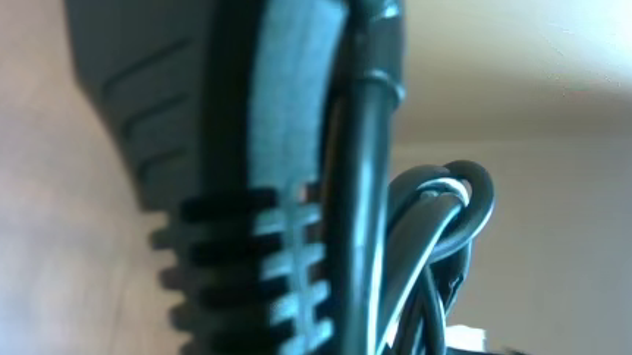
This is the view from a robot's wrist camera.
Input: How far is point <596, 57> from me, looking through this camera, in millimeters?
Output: about 600 millimeters
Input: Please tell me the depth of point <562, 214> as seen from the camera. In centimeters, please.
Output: about 79.6 centimeters
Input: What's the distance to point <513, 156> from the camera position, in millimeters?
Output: about 849 millimeters
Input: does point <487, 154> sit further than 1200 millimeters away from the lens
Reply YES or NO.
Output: NO
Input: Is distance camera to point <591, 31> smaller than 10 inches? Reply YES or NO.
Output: NO
